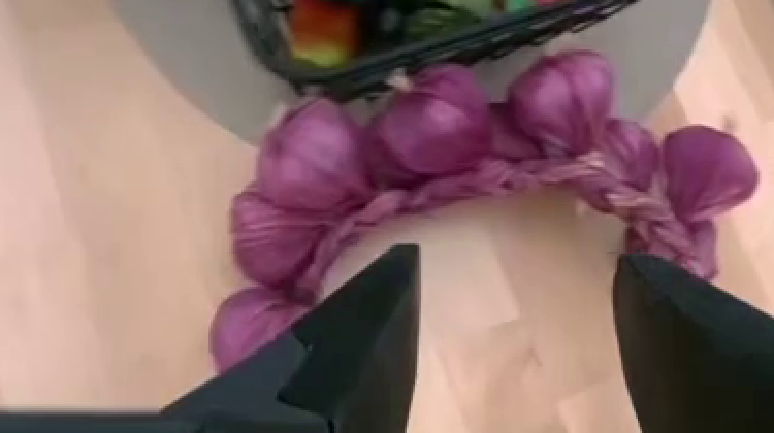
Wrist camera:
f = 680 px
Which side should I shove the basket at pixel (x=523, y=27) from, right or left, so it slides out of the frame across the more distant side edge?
right
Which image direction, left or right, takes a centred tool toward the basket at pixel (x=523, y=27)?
right
